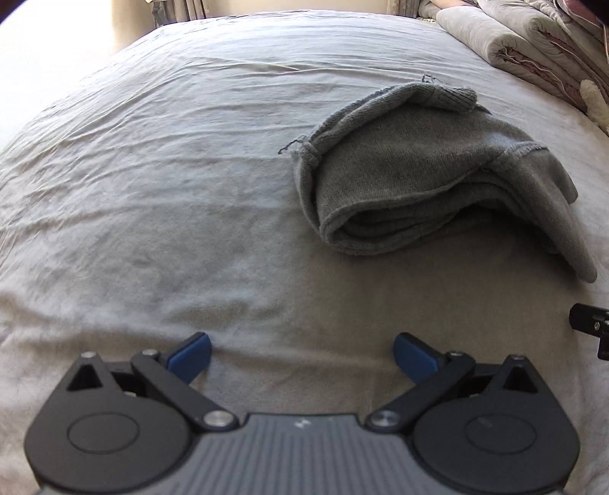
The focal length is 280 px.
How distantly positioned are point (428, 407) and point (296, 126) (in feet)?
0.89

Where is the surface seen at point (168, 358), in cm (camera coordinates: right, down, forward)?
(-5.2, 3.5, 9.8)

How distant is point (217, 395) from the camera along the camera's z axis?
0.425 feet

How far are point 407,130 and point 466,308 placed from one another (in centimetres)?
11.1

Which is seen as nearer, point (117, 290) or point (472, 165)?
point (472, 165)

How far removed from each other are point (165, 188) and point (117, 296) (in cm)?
10.4

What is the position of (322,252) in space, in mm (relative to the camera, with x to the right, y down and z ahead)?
(12, -10, 179)

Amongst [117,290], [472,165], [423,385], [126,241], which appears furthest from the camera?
[126,241]

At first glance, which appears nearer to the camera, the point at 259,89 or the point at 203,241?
the point at 203,241

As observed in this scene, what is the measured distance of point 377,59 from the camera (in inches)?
16.09

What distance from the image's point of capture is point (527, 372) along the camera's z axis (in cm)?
7.1

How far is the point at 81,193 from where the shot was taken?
232 mm

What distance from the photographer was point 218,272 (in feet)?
0.57

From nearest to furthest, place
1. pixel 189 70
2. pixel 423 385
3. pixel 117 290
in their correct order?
1. pixel 423 385
2. pixel 117 290
3. pixel 189 70

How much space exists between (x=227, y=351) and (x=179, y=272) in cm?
6.5

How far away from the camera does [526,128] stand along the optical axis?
29.1 centimetres

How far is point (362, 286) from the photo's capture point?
0.17 metres

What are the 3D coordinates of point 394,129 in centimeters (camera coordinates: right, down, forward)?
(5.3, -8.0, 14.3)

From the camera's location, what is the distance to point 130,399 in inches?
2.40

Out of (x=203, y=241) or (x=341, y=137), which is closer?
(x=341, y=137)

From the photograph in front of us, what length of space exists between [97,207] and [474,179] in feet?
0.99

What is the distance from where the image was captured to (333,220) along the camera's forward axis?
141 mm

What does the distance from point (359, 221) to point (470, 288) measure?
84 millimetres
